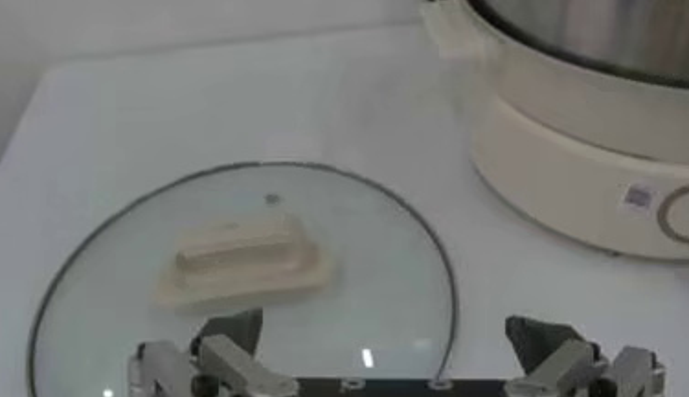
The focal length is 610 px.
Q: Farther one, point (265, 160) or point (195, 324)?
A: Point (265, 160) is more distant.
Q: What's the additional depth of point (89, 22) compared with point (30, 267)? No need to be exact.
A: Roughly 8 inches.
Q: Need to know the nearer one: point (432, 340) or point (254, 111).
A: I'd say point (432, 340).
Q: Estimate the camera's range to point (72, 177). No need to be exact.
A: I'd say 20 inches.
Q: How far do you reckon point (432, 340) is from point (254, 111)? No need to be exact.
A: They're about 12 inches apart.
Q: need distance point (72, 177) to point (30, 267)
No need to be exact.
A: approx 4 inches
